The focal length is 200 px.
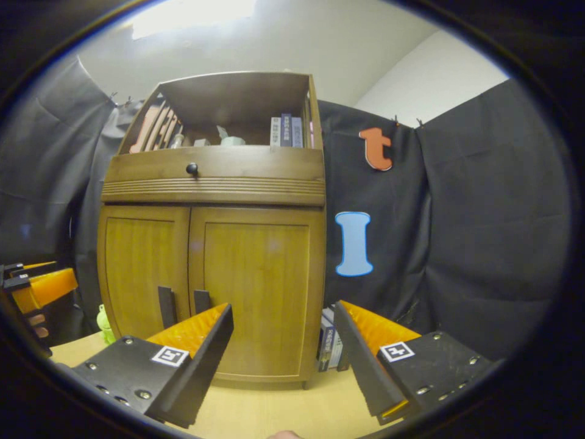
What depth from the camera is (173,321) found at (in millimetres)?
297

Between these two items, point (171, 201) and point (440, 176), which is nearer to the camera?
point (171, 201)

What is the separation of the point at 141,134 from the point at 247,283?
0.622 metres

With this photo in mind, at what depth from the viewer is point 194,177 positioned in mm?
371

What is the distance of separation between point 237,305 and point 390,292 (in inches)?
32.63

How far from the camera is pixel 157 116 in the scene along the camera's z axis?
1.688ft

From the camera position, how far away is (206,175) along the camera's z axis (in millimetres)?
375

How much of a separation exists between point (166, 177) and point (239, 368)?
1.766ft

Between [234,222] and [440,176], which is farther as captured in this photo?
[440,176]

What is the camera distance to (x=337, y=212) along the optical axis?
2.968 feet

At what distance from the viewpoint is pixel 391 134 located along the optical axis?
3.439 ft

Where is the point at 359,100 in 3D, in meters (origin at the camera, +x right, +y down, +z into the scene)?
(0.909, -1.762, 2.004)

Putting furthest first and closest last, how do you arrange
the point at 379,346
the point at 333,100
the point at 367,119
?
1. the point at 333,100
2. the point at 367,119
3. the point at 379,346

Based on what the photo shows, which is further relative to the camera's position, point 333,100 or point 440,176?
point 333,100

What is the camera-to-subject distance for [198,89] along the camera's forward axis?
1.867 feet

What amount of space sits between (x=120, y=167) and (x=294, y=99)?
720mm

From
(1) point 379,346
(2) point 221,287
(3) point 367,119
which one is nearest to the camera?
(1) point 379,346

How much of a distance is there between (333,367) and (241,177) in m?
0.734

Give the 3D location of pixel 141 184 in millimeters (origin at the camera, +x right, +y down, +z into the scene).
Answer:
(-350, -97, 347)

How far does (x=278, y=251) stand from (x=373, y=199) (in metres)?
0.742

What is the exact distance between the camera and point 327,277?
833 millimetres

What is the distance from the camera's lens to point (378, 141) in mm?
1023

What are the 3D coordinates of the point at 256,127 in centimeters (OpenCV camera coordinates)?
(-17.2, -51.8, 85.1)
